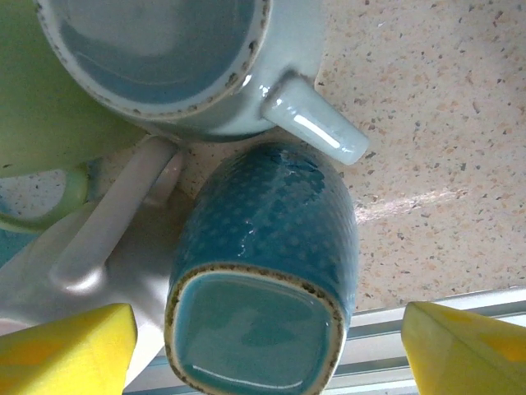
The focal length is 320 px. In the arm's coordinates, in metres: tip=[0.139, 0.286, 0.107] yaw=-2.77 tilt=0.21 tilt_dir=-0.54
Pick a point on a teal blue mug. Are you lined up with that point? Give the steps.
Teal blue mug: at (263, 271)
Going straight down, the gripper lands at: (268, 320)
Gap right in the picture ~ -0.001 m
Gap up in the picture ~ 0.020 m
Picture right, in the arm's axes = (cos(yaw), sin(yaw)) = (cos(-2.77), sin(-2.77)) = (-0.932, -0.363)
Picture up, in the arm's axes = (-sin(yaw), cos(yaw)) = (0.363, -0.932)
Move = gap right * picture right + gap up * picture up = -0.001 * (-0.932, -0.363) + 0.020 * (0.363, -0.932) = (0.008, -0.018) m
Goal = tip + move = (0.139, 0.286) + (0.008, -0.018) = (0.147, 0.268) m
Distance to move = sqrt(0.008**2 + (-0.018)**2) = 0.01970 m
Lined up (within 0.02 m)? 0.01970 < 0.02, so yes
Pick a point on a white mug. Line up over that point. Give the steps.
White mug: at (107, 222)
Going straight down, the gripper lands at: (268, 320)
Gap right in the picture ~ -0.062 m
Gap up in the picture ~ 0.019 m
Picture right, in the arm's axes = (cos(yaw), sin(yaw)) = (cos(-2.77), sin(-2.77)) = (-0.932, -0.363)
Picture up, in the arm's axes = (-sin(yaw), cos(yaw)) = (0.363, -0.932)
Move = gap right * picture right + gap up * picture up = -0.062 * (-0.932, -0.363) + 0.019 * (0.363, -0.932) = (0.065, 0.005) m
Goal = tip + move = (0.139, 0.286) + (0.065, 0.005) = (0.204, 0.291) m
Distance to move = sqrt(0.065**2 + 0.005**2) = 0.065 m
Lined up already (within 0.02 m)? 0.065 >= 0.02, so no
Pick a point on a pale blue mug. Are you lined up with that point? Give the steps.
Pale blue mug: at (164, 58)
Going straight down, the gripper lands at: (268, 320)
Gap right in the picture ~ -0.022 m
Gap up in the picture ~ 0.070 m
Picture right, in the arm's axes = (cos(yaw), sin(yaw)) = (cos(-2.77), sin(-2.77)) = (-0.932, -0.363)
Picture up, in the arm's axes = (-sin(yaw), cos(yaw)) = (0.363, -0.932)
Move = gap right * picture right + gap up * picture up = -0.022 * (-0.932, -0.363) + 0.070 * (0.363, -0.932) = (0.046, -0.057) m
Goal = tip + move = (0.139, 0.286) + (0.046, -0.057) = (0.185, 0.229) m
Distance to move = sqrt(0.046**2 + (-0.057)**2) = 0.073 m
Lined up (within 0.02 m)? 0.073 >= 0.02, so no
